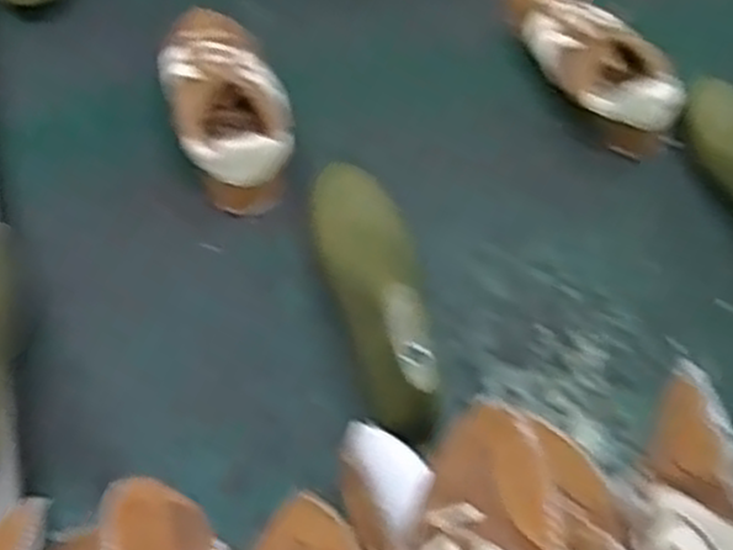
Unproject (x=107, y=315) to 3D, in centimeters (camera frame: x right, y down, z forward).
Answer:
(-20.2, 3.1, 68.8)

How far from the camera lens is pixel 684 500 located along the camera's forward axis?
490 mm

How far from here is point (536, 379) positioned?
2.302ft

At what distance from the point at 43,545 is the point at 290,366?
0.24 meters

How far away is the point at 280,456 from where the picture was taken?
65.1 cm

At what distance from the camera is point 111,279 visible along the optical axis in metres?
0.70

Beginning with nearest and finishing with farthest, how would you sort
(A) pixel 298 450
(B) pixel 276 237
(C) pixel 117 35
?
(A) pixel 298 450, (B) pixel 276 237, (C) pixel 117 35

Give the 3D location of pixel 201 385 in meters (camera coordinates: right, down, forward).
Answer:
(-0.128, 0.084, 0.681)

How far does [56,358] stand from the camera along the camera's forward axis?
66.1 cm

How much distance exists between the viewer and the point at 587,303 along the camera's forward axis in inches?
28.63

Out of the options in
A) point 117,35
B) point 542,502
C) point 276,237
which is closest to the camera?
point 542,502

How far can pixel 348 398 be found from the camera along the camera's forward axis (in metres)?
0.67

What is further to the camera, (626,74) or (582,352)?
(626,74)

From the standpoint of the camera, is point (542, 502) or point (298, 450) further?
point (298, 450)

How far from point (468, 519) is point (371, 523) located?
75 mm

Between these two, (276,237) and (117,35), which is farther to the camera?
(117,35)

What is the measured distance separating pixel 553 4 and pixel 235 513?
55.0 centimetres

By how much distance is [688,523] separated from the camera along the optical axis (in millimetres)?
485

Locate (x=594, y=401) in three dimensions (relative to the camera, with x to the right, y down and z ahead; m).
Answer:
(0.169, 0.095, 0.695)

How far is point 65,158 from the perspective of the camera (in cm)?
76.2

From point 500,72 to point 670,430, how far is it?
479 mm

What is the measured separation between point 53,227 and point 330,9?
1.242ft

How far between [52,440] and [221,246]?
0.684 feet
